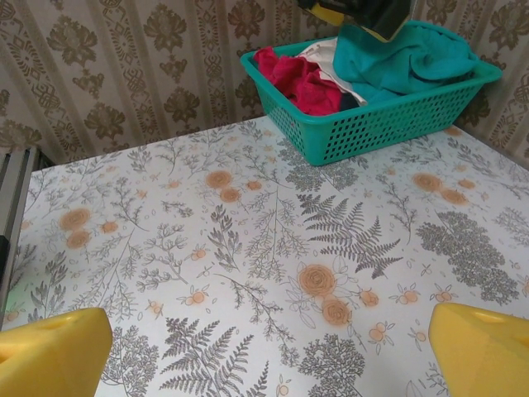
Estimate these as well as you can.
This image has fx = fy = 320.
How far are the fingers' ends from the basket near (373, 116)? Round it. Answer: 40 cm
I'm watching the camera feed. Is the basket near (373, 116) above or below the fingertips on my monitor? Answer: above
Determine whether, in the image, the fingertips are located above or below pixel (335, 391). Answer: above
